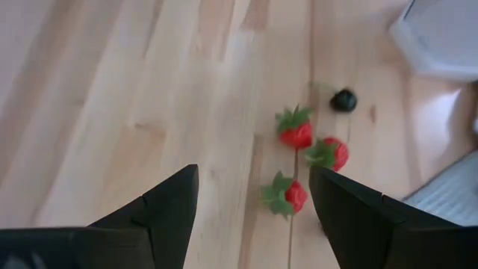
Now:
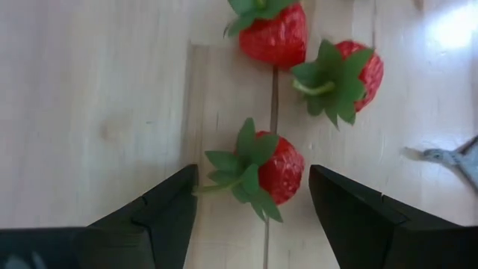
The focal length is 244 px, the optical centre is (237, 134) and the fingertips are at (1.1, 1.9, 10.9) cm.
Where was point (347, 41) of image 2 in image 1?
[330, 138]
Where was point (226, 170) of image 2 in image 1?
[272, 193]
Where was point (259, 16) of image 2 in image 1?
[289, 127]
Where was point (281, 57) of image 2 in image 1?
[299, 144]
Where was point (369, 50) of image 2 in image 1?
[340, 143]
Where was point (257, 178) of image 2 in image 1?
[284, 196]
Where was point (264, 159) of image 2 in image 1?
[287, 188]
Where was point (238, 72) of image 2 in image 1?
[278, 149]
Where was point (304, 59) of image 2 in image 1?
[310, 145]
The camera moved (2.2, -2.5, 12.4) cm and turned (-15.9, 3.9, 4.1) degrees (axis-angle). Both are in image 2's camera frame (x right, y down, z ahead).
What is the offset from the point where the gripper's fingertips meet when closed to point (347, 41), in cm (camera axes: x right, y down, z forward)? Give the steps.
In image 1: (330, 138)
Lens distortion: small
Corrected for the turn = (330, 138) rotated by (15.9, -3.9, -4.1) degrees = (312, 63)
Parallax in x = 312 - 347 = -35 px
Pixels from centre = 312 - 237 = 75 px
Depth = (focal length × move right - pixels from centre × move ahead) / parallax = (244 × 2.2 - 75 × 12.4) / (-35) = (536.8 - 930) / (-35) = -393.2 / (-35) = 11.2 cm
Right of the camera = (x - centre x) × depth / focal length = (347 - 237) × 11.2 / 244 = 5.0 cm
Down from the camera = (y - centre y) × depth / focal length = (41 - 134) × 11.2 / 244 = -4.3 cm
Offset = (right, down, depth) - fingertips = (5.0, -4.3, 11.2) - (1.1, 1.9, 10.9) = (3.9, -6.2, 0.3) cm
Is that point where the fingertips would close? no
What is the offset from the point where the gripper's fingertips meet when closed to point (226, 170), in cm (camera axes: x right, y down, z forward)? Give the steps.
In image 1: (272, 193)
Lens distortion: small
Corrected for the turn = (272, 193) rotated by (15.9, -3.9, -4.1) degrees = (256, 122)
Parallax in y = 122 - 170 = -48 px
Pixels from centre = 122 - 134 = -12 px
Depth = (focal length × move down - pixels from centre × move ahead) / parallax = (244 × (-2.5) - (-12) × 12.4) / (-48) = (-610 - (-148.8)) / (-48) = -461.2 / (-48) = 9.6 cm
Right of the camera = (x - centre x) × depth / focal length = (226 - 237) × 9.6 / 244 = -0.4 cm
Down from the camera = (y - centre y) × depth / focal length = (170 - 134) × 9.6 / 244 = 1.4 cm
Offset = (right, down, depth) - fingertips = (-0.4, 1.4, 9.6) - (1.1, 1.9, 10.9) = (-1.5, -0.5, -1.3) cm
Is that point where the fingertips would close? yes
